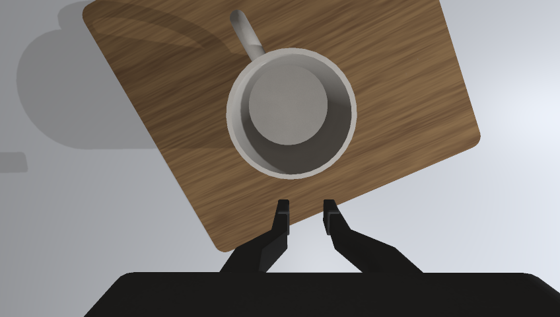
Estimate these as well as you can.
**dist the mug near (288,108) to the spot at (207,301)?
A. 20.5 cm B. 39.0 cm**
A.

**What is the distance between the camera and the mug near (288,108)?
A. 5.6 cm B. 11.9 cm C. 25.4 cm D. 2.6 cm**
C.

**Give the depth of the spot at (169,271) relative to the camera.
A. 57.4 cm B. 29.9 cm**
B.

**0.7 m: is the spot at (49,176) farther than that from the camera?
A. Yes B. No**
B.

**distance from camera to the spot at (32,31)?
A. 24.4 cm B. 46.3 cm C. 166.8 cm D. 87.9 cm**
A.

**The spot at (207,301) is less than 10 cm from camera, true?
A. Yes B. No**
A.

